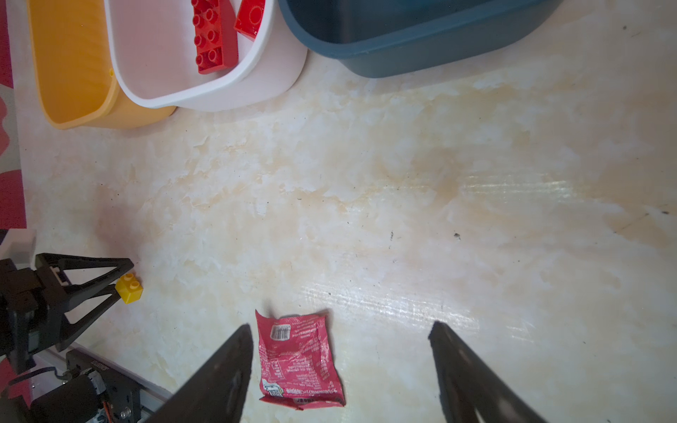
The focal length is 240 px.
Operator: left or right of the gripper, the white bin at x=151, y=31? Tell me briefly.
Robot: Left, I think.
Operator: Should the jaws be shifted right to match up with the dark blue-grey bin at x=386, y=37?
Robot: yes
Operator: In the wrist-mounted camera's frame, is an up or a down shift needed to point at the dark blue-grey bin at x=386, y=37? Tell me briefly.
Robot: Up, as the camera sees it.
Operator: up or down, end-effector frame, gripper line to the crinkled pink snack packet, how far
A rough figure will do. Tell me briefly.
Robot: About 133 mm down.
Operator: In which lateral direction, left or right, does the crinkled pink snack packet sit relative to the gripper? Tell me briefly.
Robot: From what I can see, left.
